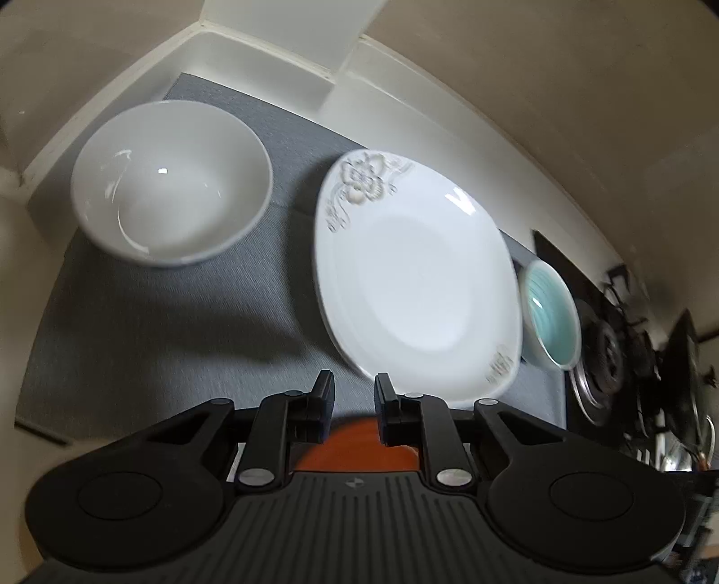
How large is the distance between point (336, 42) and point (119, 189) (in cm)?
21.0

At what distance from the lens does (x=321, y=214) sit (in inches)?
8.42

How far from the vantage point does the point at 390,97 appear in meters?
0.384

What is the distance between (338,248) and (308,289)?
35 millimetres

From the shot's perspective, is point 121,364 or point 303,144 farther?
point 303,144

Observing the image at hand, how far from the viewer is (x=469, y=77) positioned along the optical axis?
13.83 inches

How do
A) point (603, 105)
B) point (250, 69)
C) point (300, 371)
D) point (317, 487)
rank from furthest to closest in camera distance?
1. point (603, 105)
2. point (250, 69)
3. point (300, 371)
4. point (317, 487)

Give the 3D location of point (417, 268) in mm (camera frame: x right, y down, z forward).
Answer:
(51, -29, 286)

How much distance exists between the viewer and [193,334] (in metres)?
0.185

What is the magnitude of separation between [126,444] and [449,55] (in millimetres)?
469

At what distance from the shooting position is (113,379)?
0.151 m

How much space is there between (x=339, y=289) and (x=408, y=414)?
133 millimetres

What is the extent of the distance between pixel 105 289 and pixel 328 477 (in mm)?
182

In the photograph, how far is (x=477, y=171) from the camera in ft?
1.403

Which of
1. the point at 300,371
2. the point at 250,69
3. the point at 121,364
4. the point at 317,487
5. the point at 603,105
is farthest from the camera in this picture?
the point at 603,105

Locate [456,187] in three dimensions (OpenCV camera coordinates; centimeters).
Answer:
(9.5, -11.2, 30.3)

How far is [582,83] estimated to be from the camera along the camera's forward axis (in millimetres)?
302

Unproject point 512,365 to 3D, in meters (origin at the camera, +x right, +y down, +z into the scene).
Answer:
(0.137, 0.055, 0.274)

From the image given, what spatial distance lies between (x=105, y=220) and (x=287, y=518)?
0.192 metres

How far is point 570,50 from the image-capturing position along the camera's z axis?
0.267 m

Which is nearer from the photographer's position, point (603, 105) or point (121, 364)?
point (121, 364)

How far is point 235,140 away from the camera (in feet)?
0.594

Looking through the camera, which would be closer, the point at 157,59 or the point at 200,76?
the point at 157,59
